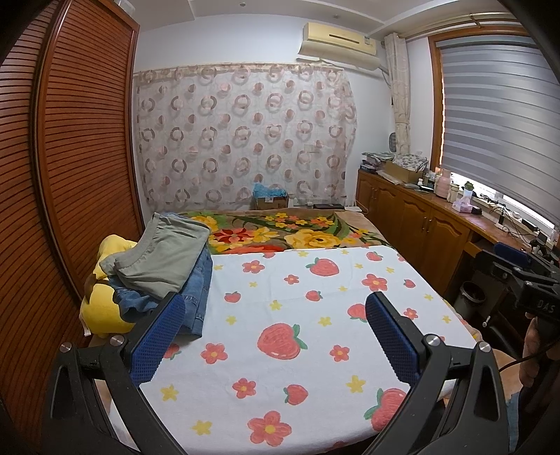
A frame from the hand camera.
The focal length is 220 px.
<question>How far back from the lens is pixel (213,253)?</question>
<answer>1.07 meters</answer>
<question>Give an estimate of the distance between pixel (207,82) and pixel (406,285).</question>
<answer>2.22 meters</answer>
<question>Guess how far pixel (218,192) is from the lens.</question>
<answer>2.16 meters</answer>
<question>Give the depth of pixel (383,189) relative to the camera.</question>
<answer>1.87 meters</answer>
